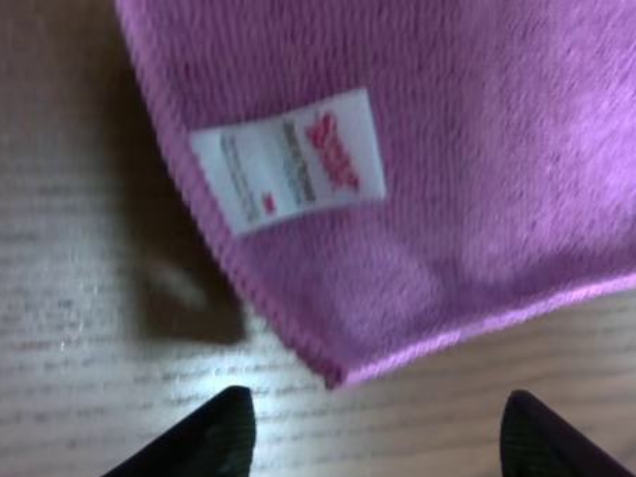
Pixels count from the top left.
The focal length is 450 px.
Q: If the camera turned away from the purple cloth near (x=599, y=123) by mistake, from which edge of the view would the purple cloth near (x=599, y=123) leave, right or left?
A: right
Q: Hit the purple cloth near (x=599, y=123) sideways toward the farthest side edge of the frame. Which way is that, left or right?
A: left
